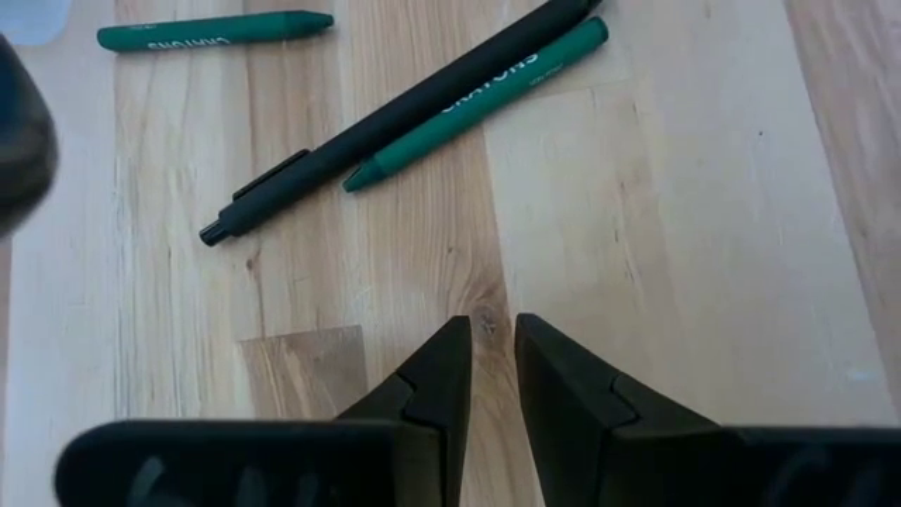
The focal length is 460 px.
Which way do you shift the gripper sideways to widen the gap between it and the black pen seen at (311, 168)? -> right
The gripper should back off from the green pen seen at (286, 26); which way should it move sideways? -> right
Vertically in the image, from the black pen seen at (311, 168) to the green pen seen at (286, 26): up or down? -> up
